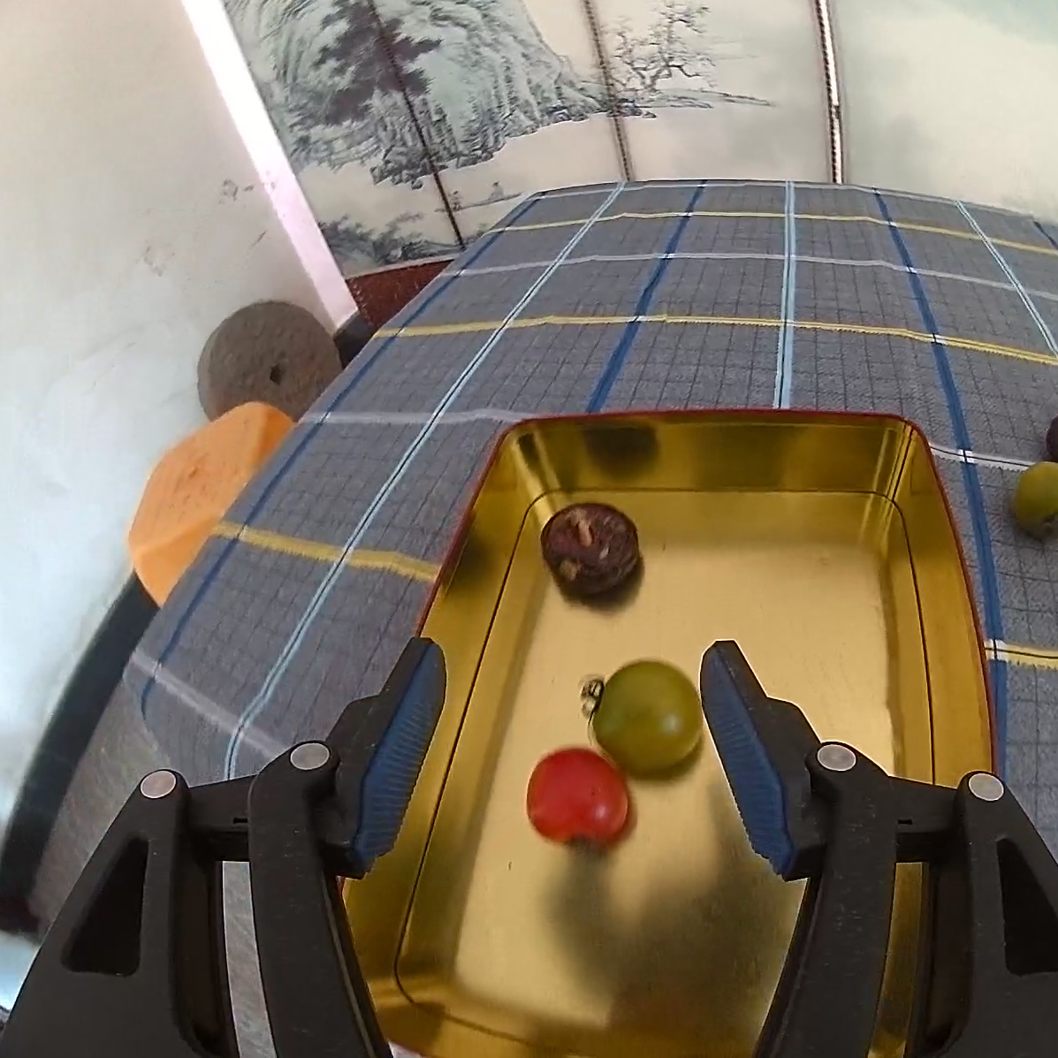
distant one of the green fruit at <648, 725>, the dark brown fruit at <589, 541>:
The dark brown fruit.
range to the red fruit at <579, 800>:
14.5 centimeters.
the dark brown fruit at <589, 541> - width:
3.8 centimeters.
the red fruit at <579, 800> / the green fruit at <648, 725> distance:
3.1 centimeters.
